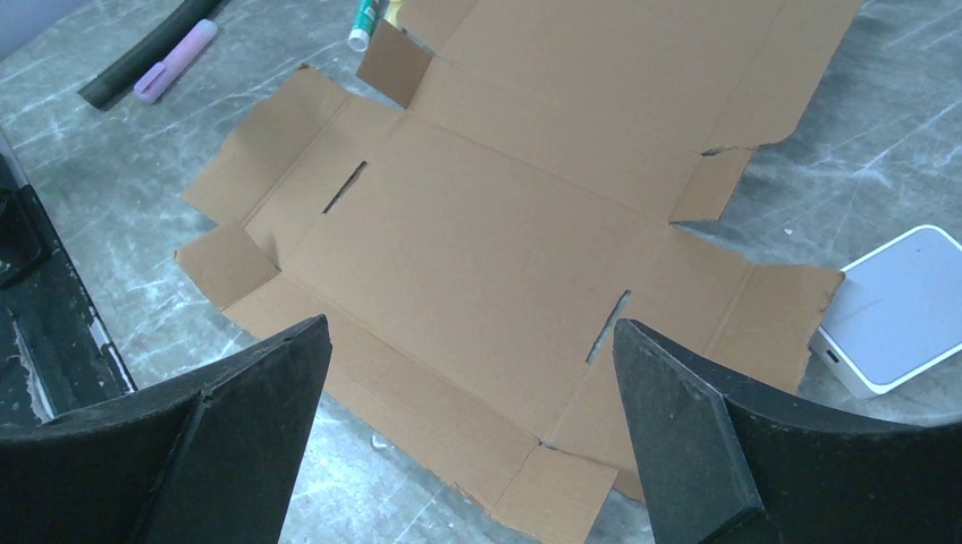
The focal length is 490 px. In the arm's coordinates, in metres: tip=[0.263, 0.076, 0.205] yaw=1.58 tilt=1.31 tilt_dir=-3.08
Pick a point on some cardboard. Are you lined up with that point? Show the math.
Cardboard: at (452, 220)
Where the gripper would land if lowered straight down: (538, 421)
Offset right in the image ≈ -0.064 m
Offset up in the image ≈ 0.157 m
Image right, in the arm's axes = (cos(yaw), sin(yaw)) = (cos(1.58), sin(1.58)) = (-0.009, 1.000)
Image up, in the arm's axes = (-sin(yaw), cos(yaw)) = (-1.000, -0.009)
Move = offset right × image right + offset up × image up = -0.064 × (-0.009, 1.000) + 0.157 × (-1.000, -0.009) = (-0.156, -0.065) m
Target = tip + move = (0.263, 0.076) + (-0.156, -0.065) = (0.107, 0.011) m
Distance to move = √((-0.156)² + (-0.065)²) = 0.169 m
Lined up (within 0.02 m)? 0.169 ≥ 0.02, so no
